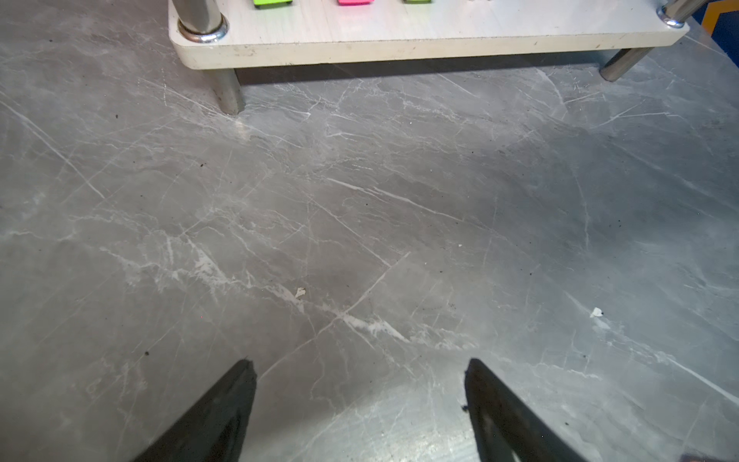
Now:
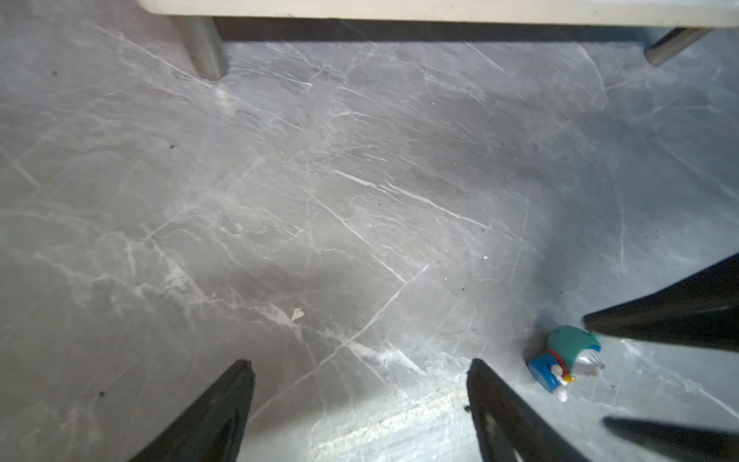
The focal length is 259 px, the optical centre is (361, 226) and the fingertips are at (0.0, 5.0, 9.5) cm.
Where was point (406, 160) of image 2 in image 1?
[388, 168]
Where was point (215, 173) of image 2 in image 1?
[234, 184]
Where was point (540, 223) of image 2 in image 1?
[508, 216]
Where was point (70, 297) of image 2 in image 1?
[125, 279]
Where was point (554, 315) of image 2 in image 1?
[525, 293]
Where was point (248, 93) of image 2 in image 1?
[260, 122]
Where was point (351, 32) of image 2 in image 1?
[341, 72]
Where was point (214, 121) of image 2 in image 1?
[233, 145]
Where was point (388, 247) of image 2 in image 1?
[375, 238]
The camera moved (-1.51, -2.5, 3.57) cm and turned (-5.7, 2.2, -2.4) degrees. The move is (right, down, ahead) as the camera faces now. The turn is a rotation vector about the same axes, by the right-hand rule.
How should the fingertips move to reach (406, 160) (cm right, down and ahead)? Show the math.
Same point in image 1: (388, 168)
Lens distortion: small
With the camera's turn undone = (388, 168) rotated by (5.7, -2.2, 2.4) degrees = (382, 142)
Parallax in x = 382 - 406 = -24 px
Pixels from centre = 382 - 361 = 21 px
Depth = (focal length · move right - pixels from centre · move ahead) / parallax = (259 · (-1.51) - 21 · 3.57) / (-24) = (-391.09 - 74.97) / (-24) = -466.06 / (-24) = 19.4 cm
Right of the camera ≈ 3.4 cm
Down from the camera ≈ -4.6 cm
From the fingertips = (right, down, depth) - fingertips = (3.4, -4.6, 19.4) - (0.0, 5.0, 9.5) = (3.4, -9.6, 9.9) cm
If I closed now, would that point be between the fingertips? no
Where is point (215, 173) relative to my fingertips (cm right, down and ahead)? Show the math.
Same point in image 1: (234, 184)
Lens distortion: small
With the camera's turn undone = (234, 184) rotated by (5.7, -2.2, 2.4) degrees = (221, 150)
Parallax in y = 150 - 173 = -23 px
Pixels from centre = 150 - 226 = -76 px
Depth = (focal length · move down - pixels from centre · move ahead) / parallax = (259 · (-2.5) - (-76) · 3.57) / (-23) = (-647.5 - (-271.32)) / (-23) = -376.18 / (-23) = 16.4 cm
Right of the camera ≈ -9.2 cm
Down from the camera ≈ -3.2 cm
From the fingertips = (right, down, depth) - fingertips = (-9.2, -3.2, 16.4) - (0.0, 5.0, 9.5) = (-9.2, -8.2, 6.9) cm
If I closed now, would that point be between the fingertips? no
